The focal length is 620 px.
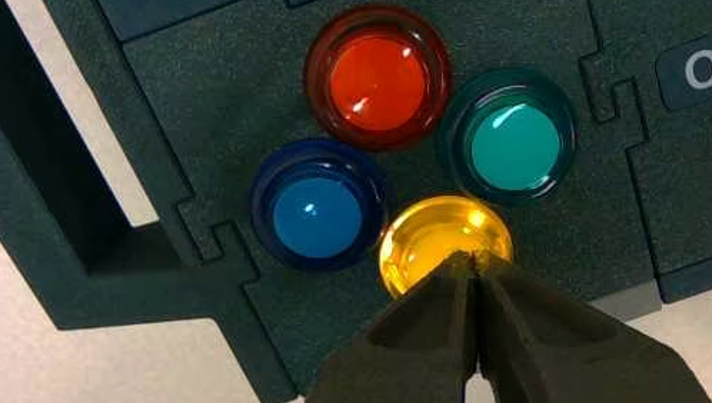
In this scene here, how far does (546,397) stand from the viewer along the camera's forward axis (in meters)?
0.076

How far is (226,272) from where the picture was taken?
0.520 feet

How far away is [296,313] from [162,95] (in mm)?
63

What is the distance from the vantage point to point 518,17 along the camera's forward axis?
0.436 feet

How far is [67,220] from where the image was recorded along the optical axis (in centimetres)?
15.9

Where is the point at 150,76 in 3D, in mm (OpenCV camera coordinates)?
(-44, -28, 140)

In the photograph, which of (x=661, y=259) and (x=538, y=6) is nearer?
(x=538, y=6)

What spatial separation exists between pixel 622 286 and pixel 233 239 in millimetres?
100

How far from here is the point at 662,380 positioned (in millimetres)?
73

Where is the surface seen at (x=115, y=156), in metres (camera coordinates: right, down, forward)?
(-0.089, -0.017, 0.244)

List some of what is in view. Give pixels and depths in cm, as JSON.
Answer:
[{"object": "yellow button", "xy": [432, 236], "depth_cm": 14.8}, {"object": "blue button", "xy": [318, 212], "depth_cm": 14.3}]

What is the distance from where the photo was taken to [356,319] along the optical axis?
0.533ft

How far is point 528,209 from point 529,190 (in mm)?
11

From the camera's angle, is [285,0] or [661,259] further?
[661,259]

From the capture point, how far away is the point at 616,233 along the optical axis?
0.152 meters

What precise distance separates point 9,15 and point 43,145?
3.5 cm

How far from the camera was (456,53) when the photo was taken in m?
0.137
